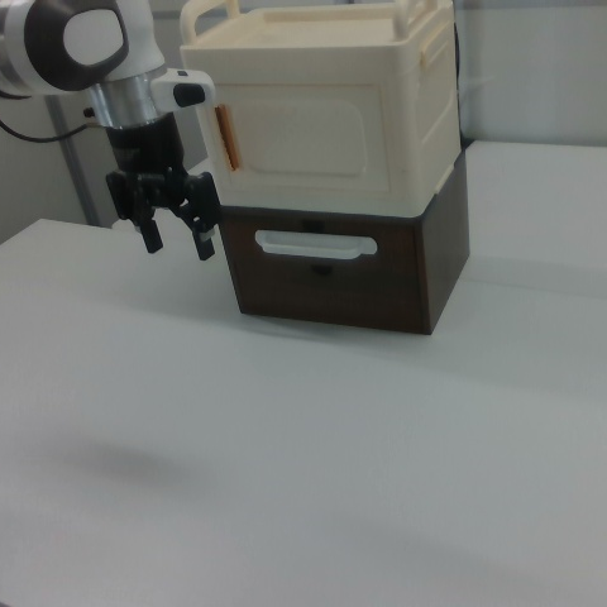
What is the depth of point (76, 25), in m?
0.693
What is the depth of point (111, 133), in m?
0.837
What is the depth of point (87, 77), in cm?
71.9
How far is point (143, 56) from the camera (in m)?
0.787
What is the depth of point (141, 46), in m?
0.783
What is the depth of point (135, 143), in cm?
82.2
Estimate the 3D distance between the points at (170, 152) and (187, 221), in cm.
8.1
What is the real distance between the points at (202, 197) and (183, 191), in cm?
4.1
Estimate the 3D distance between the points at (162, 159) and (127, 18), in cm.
14.9
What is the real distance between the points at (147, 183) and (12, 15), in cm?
23.9
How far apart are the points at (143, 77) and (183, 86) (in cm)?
4.3
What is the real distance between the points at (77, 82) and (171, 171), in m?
0.158
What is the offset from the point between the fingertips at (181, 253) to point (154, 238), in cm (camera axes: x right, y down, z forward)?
-3.5, -1.9, 1.1
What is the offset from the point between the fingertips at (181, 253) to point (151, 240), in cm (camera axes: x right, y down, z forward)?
-3.8, -1.6, 0.6
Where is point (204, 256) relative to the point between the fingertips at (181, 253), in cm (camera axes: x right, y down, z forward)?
3.3, 0.5, -3.0
